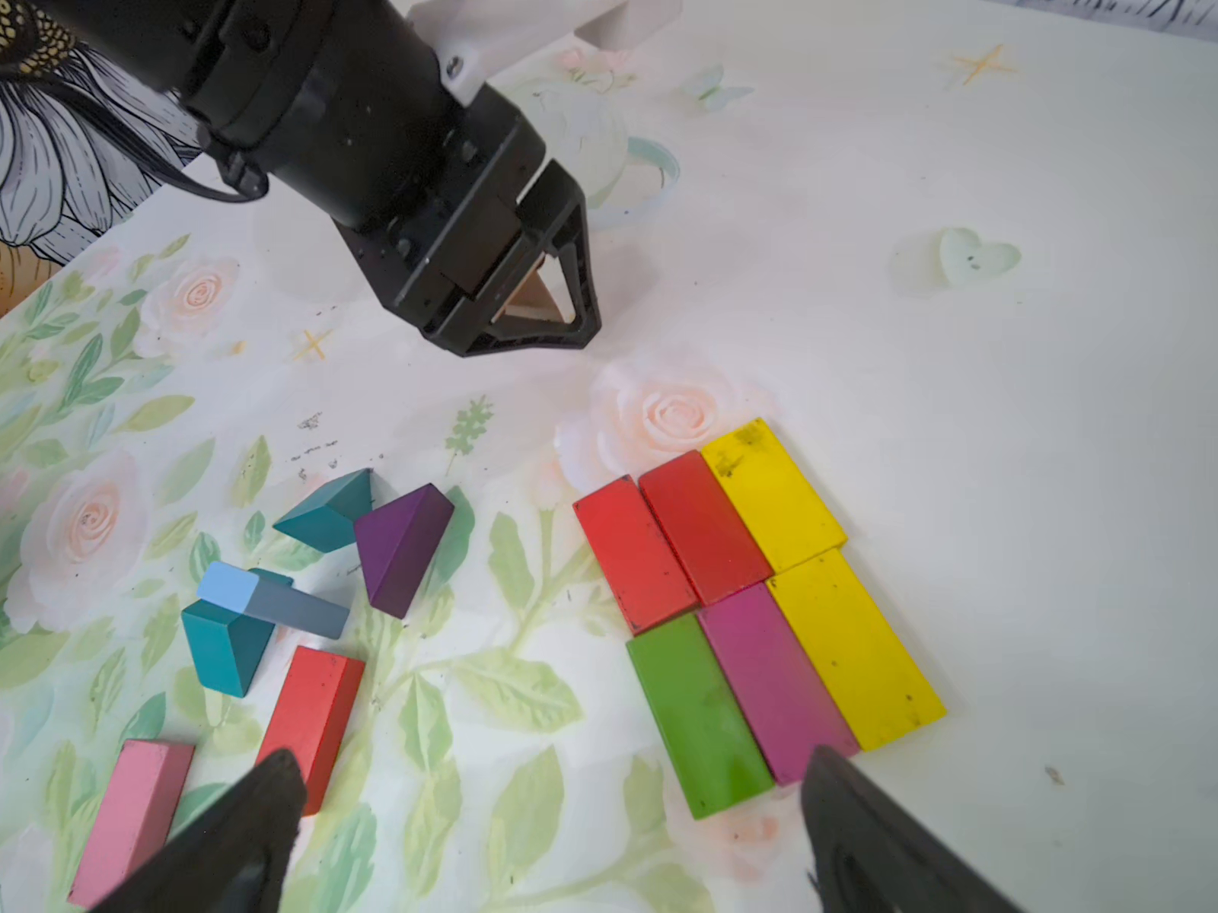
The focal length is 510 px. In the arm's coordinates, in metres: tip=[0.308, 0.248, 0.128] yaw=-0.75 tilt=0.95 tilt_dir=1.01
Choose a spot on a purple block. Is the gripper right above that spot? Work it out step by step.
Purple block: at (789, 708)
Going straight down, the gripper lands at: (633, 761)
Error right in the picture ~ 0.058 m
Error up in the picture ~ 0.016 m
Picture right, in the arm's axes = (cos(yaw), sin(yaw)) = (cos(-0.75), sin(-0.75)) = (0.732, -0.682)
Picture up, in the arm's axes = (-sin(yaw), cos(yaw)) = (0.682, 0.732)
Move = error right * picture right + error up * picture up = 0.058 * (0.732, -0.682) + 0.016 * (0.682, 0.732) = (0.053, -0.028) m
Goal = tip + move = (0.308, 0.248) + (0.053, -0.028) = (0.361, 0.220) m
Distance to move = sqrt(0.053**2 + (-0.028)**2) = 0.060 m
Lined up (within 0.02 m)? 0.060 >= 0.02, so no
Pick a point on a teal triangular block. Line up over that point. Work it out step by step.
Teal triangular block: at (322, 518)
Going straight down, the gripper lands at: (633, 761)
Error right in the picture ~ -0.137 m
Error up in the picture ~ 0.094 m
Picture right, in the arm's axes = (cos(yaw), sin(yaw)) = (cos(-0.75), sin(-0.75)) = (0.732, -0.682)
Picture up, in the arm's axes = (-sin(yaw), cos(yaw)) = (0.682, 0.732)
Move = error right * picture right + error up * picture up = -0.137 * (0.732, -0.682) + 0.094 * (0.682, 0.732) = (-0.036, 0.162) m
Goal = tip + move = (0.308, 0.248) + (-0.036, 0.162) = (0.272, 0.410) m
Distance to move = sqrt((-0.036)**2 + 0.162**2) = 0.166 m
Lined up before the move (within 0.02 m)? 0.166 >= 0.02, so no
